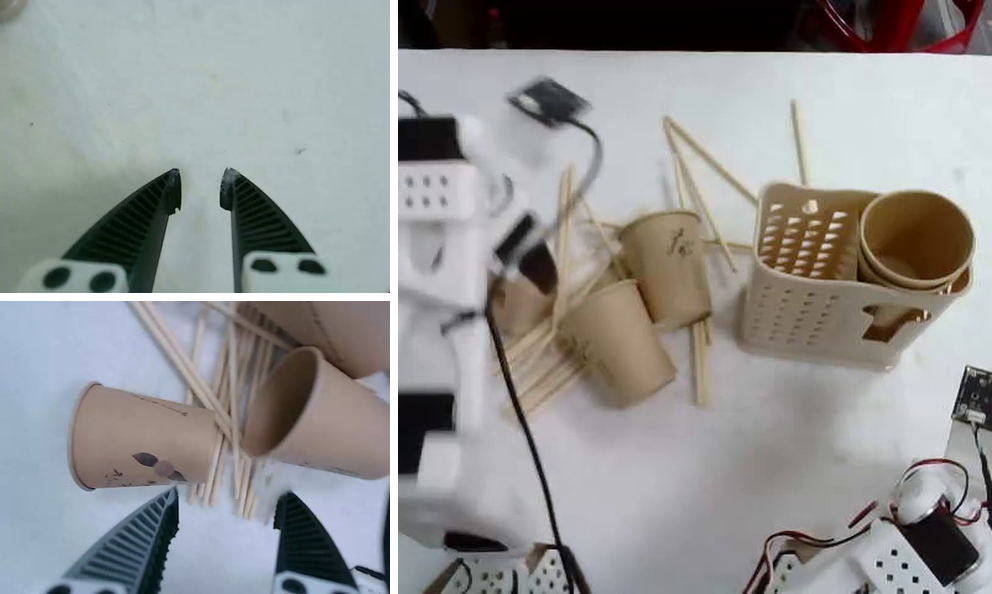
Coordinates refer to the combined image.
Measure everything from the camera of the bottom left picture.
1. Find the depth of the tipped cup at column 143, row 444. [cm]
In camera coordinates, the tipped cup at column 143, row 444 has a depth of 17.2 centimeters.
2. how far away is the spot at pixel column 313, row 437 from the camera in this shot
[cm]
In this image, the depth of the spot at pixel column 313, row 437 is roughly 15.1 centimeters.
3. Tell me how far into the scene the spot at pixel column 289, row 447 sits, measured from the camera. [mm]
Looking through the camera, the spot at pixel column 289, row 447 is about 155 millimeters away.
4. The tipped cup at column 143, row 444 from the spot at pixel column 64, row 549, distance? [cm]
In the real scene, the tipped cup at column 143, row 444 and the spot at pixel column 64, row 549 are separated by 17.7 centimeters, point to point.
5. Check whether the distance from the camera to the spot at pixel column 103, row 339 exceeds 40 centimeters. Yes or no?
No.
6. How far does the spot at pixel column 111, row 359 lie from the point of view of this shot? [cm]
The z-distance from the camera to the spot at pixel column 111, row 359 is 21.6 centimeters.
